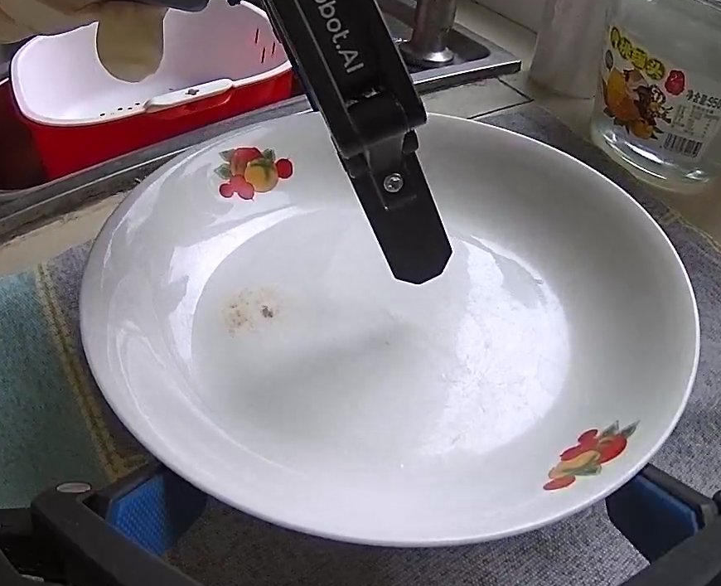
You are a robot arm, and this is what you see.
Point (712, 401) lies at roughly 0.225 m from the camera.
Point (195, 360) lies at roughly 0.163 m from the camera.
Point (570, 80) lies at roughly 0.409 m from the camera.
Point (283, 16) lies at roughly 0.119 m from the camera.
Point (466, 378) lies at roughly 0.163 m from the camera.
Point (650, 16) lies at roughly 0.296 m from the camera.
